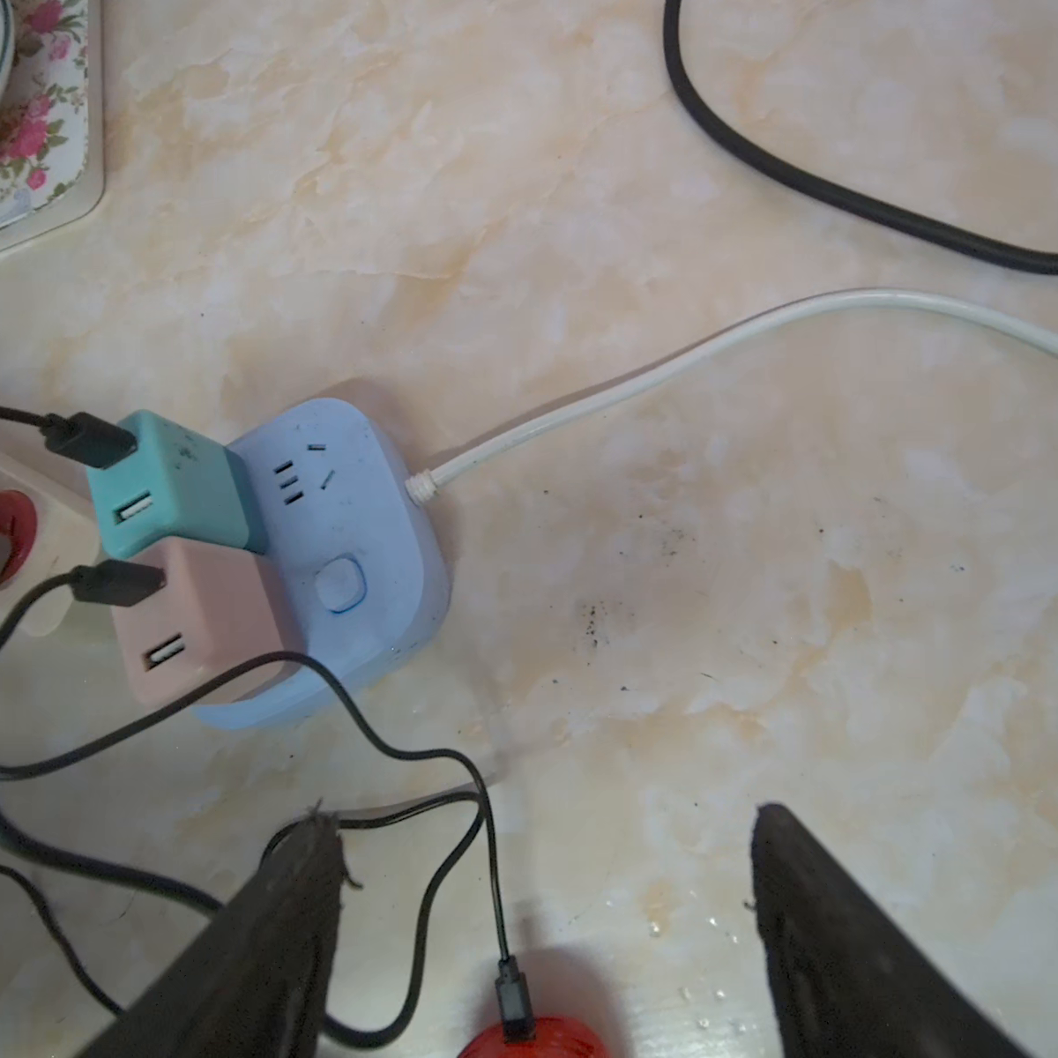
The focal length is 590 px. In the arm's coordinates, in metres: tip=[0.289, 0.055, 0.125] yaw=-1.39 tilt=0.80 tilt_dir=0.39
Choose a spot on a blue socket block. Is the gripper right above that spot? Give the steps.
Blue socket block: at (380, 550)
Where the gripper would land: (619, 779)
Gap right in the picture ~ -0.078 m
Gap up in the picture ~ 0.069 m
Picture right, in the arm's axes = (cos(yaw), sin(yaw)) = (cos(-1.39), sin(-1.39)) = (0.180, -0.984)
Picture up, in the arm's axes = (-sin(yaw), cos(yaw)) = (0.984, 0.180)
Move = gap right * picture right + gap up * picture up = -0.078 * (0.180, -0.984) + 0.069 * (0.984, 0.180) = (0.054, 0.089) m
Target = tip + move = (0.289, 0.055) + (0.054, 0.089) = (0.343, 0.144) m
Length of the move = sqrt(0.054**2 + 0.089**2) = 0.104 m
Lined up (within 0.02 m)? 0.104 >= 0.02, so no
